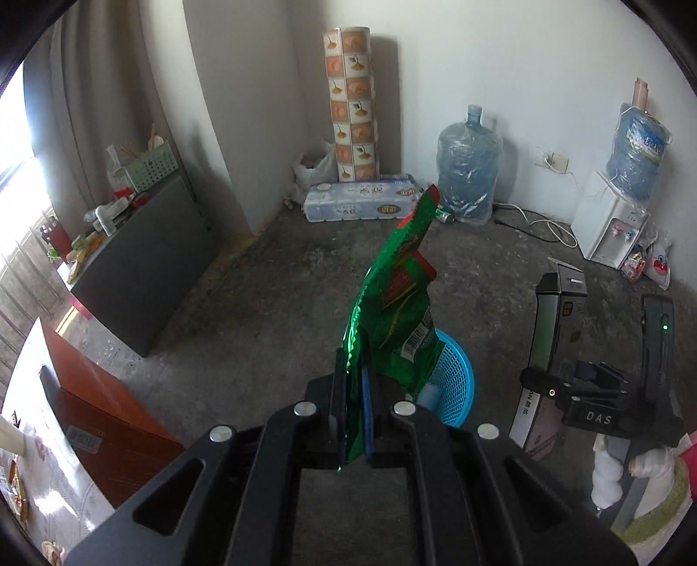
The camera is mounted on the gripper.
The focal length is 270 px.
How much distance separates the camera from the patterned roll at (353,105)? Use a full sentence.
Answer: Seen from the camera, the patterned roll at (353,105) lies at a depth of 84.5 cm.
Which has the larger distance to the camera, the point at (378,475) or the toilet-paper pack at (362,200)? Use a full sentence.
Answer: Between the point at (378,475) and the toilet-paper pack at (362,200), the object deeper in the scene is the toilet-paper pack at (362,200).
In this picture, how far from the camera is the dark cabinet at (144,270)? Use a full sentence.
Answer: From the lens, the dark cabinet at (144,270) is about 70.1 cm away.
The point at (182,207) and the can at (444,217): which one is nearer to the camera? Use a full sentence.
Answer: From the camera's viewpoint, the closer of the point at (182,207) and the can at (444,217) is the point at (182,207).
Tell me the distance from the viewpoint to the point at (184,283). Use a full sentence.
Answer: The point at (184,283) has a depth from the camera of 89.4 cm.
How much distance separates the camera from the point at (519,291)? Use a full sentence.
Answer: By my estimate, the point at (519,291) is 79.2 cm from the camera.
